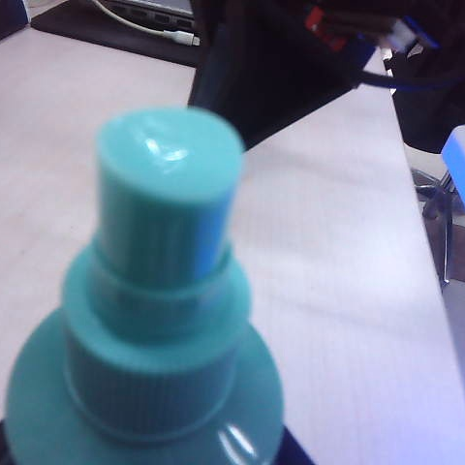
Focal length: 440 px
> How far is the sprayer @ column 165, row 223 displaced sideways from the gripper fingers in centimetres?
About 0.6 centimeters right.
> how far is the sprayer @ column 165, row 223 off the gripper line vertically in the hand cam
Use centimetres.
5.3 centimeters up in the tool frame.
